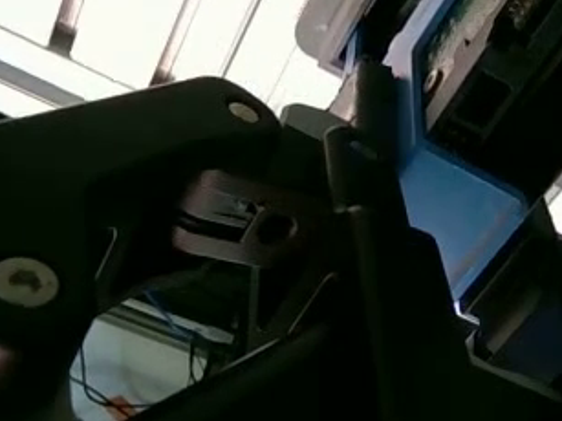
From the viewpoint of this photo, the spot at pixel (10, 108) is 30 centimetres away.
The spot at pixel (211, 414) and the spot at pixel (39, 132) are 4 centimetres apart.
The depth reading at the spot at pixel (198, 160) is 10 centimetres.
